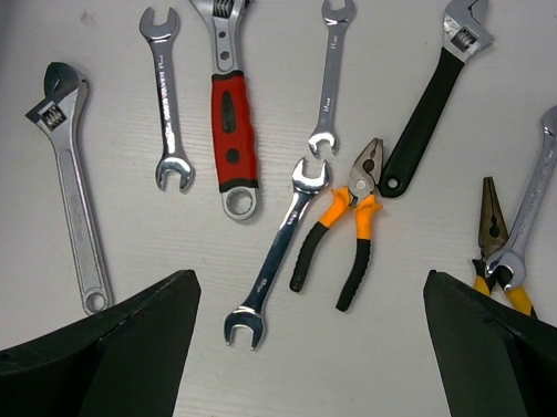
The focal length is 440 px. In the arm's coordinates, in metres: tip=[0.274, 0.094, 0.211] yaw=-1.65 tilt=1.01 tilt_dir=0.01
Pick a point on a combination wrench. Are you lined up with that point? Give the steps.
Combination wrench: at (281, 256)
Where the gripper would land, going straight down: (348, 282)
Gap right in the picture ≈ -0.054 m
Gap up in the picture ≈ 0.022 m
Picture right, in the arm's axes = (cos(yaw), sin(yaw)) = (cos(-1.65), sin(-1.65)) = (-0.079, -0.997)
Picture up, in the arm's axes = (-sin(yaw), cos(yaw)) = (0.997, -0.079)
Move = gap right × picture right + gap up × picture up = -0.054 × (-0.079, -0.997) + 0.022 × (0.997, -0.079) = (0.026, 0.052) m
New position = tip + move = (0.274, 0.094) + (0.026, 0.052) = (0.300, 0.146) m
Distance to move = √(0.026² + 0.052²) = 0.058 m
Lined up (within 0.02 m)? 0.058 ≥ 0.02, so no
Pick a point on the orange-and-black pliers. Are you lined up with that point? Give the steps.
Orange-and-black pliers: at (364, 219)
Where the gripper would land, going straight down: (348, 282)
Gap right in the picture ≈ 0.015 m
Gap up in the picture ≈ 0.049 m
Picture right, in the arm's axes = (cos(yaw), sin(yaw)) = (cos(-1.65), sin(-1.65)) = (-0.079, -0.997)
Picture up, in the arm's axes = (-sin(yaw), cos(yaw)) = (0.997, -0.079)
Move = gap right × picture right + gap up × picture up = 0.015 × (-0.079, -0.997) + 0.049 × (0.997, -0.079) = (0.048, -0.019) m
New position = tip + move = (0.274, 0.094) + (0.048, -0.019) = (0.322, 0.075) m
Distance to move = √(0.048² + (-0.019)²) = 0.052 m
Lined up (within 0.02 m)? 0.052 ≥ 0.02, so no
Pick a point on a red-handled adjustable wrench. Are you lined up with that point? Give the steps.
Red-handled adjustable wrench: at (229, 122)
Where the gripper would land, going straight down: (348, 282)
Gap right in the picture ≈ -0.097 m
Gap up in the picture ≈ 0.136 m
Picture right, in the arm's axes = (cos(yaw), sin(yaw)) = (cos(-1.65), sin(-1.65)) = (-0.079, -0.997)
Picture up, in the arm's axes = (-sin(yaw), cos(yaw)) = (0.997, -0.079)
Move = gap right × picture right + gap up × picture up = -0.097 × (-0.079, -0.997) + 0.136 × (0.997, -0.079) = (0.143, 0.086) m
New position = tip + move = (0.274, 0.094) + (0.143, 0.086) = (0.417, 0.180) m
Distance to move = √(0.143² + 0.086²) = 0.167 m
Lined up (within 0.02 m)? 0.167 ≥ 0.02, so no
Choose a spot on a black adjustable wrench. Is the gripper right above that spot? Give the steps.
Black adjustable wrench: at (429, 105)
Where the gripper would land, going straight down: (348, 282)
Gap right in the picture ≈ 0.070 m
Gap up in the picture ≈ 0.143 m
Picture right, in the arm's axes = (cos(yaw), sin(yaw)) = (cos(-1.65), sin(-1.65)) = (-0.079, -0.997)
Picture up, in the arm's axes = (-sin(yaw), cos(yaw)) = (0.997, -0.079)
Move = gap right × picture right + gap up × picture up = 0.070 × (-0.079, -0.997) + 0.143 × (0.997, -0.079) = (0.137, -0.081) m
New position = tip + move = (0.274, 0.094) + (0.137, -0.081) = (0.411, 0.013) m
Distance to move = √(0.137² + (-0.081)²) = 0.159 m
Lined up (within 0.02 m)? 0.159 ≥ 0.02, so no
